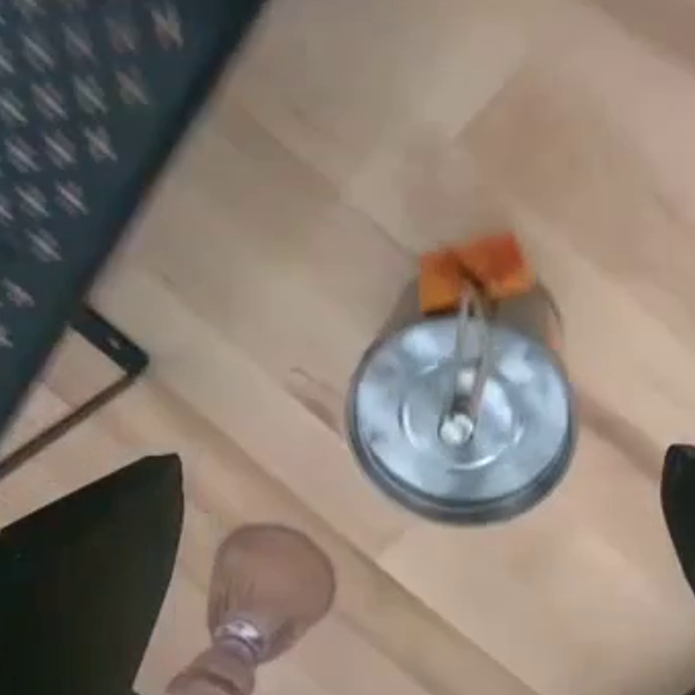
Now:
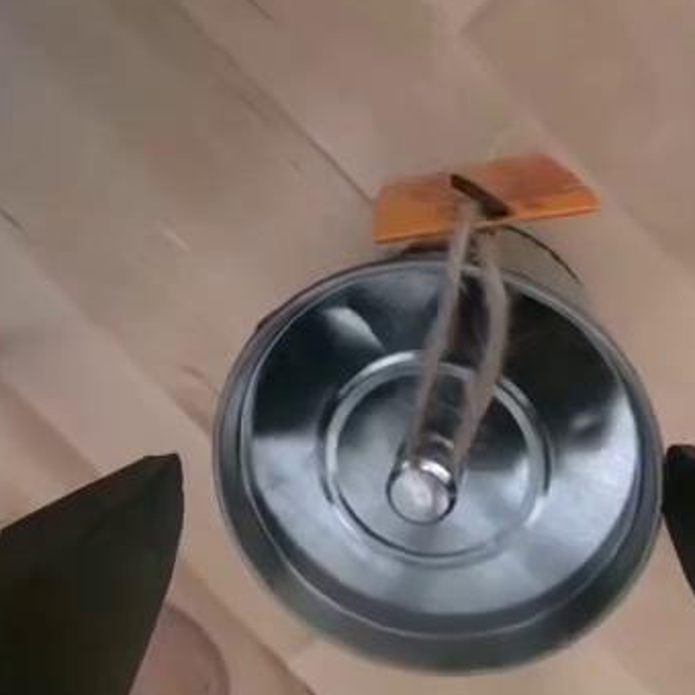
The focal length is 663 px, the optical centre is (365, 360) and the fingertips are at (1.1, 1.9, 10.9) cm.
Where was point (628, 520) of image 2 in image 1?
[566, 438]
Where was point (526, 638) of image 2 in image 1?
[518, 503]
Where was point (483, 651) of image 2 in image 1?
[496, 512]
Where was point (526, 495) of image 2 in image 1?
[510, 425]
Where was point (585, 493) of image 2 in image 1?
[540, 421]
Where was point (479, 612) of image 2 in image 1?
[494, 495]
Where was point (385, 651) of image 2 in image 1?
[447, 518]
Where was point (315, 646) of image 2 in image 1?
[401, 539]
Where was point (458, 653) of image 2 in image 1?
[484, 514]
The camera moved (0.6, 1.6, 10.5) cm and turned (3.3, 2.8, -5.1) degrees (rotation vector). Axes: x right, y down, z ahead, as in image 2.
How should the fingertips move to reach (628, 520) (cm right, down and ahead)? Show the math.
In image 1: (566, 438)
Lens distortion: small
Corrected for the turn = (566, 438) rotated by (-3.3, -2.8, 5.1) degrees = (523, 492)
Parallax in x = 523 - 628 = -105 px
Pixels from centre = 523 - 365 = 158 px
Depth = (focal length * move right - pixels from centre * move ahead) / parallax = (663 * 0.6 - 158 * 10.5) / (-105) = (397.8 - 1659) / (-105) = -1261.2 / (-105) = 12.0 cm
Right of the camera = (x - centre x) * depth / focal length = (628 - 365) * 12.0 / 663 = 4.8 cm
Down from the camera = (y - centre y) * depth / focal length = (520 - 360) * 12.0 / 663 = 2.9 cm
Offset = (right, down, depth) - fingertips = (4.8, 2.9, 12.0) - (1.1, 1.9, 10.9) = (3.7, 1.0, 1.1) cm
Between the fingers? maybe
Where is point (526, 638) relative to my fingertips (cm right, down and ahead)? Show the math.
In image 1: (518, 503)
Lens distortion: small
Corrected for the turn = (518, 503) rotated by (-3.3, -2.8, 5.1) degrees = (471, 554)
Parallax in y = 554 - 638 = -84 px
Pixels from centre = 554 - 360 = 194 px
Depth = (focal length * move down - pixels from centre * move ahead) / parallax = (663 * 1.6 - 194 * 10.5) / (-84) = (1060.8 - 2037) / (-84) = -976.2 / (-84) = 11.6 cm
Right of the camera = (x - centre x) * depth / focal length = (526 - 365) * 11.6 / 663 = 2.8 cm
Down from the camera = (y - centre y) * depth / focal length = (638 - 360) * 11.6 / 663 = 4.9 cm
Offset = (right, down, depth) - fingertips = (2.8, 4.9, 11.6) - (1.1, 1.9, 10.9) = (1.7, 3.0, 0.7) cm
Between the fingers? no
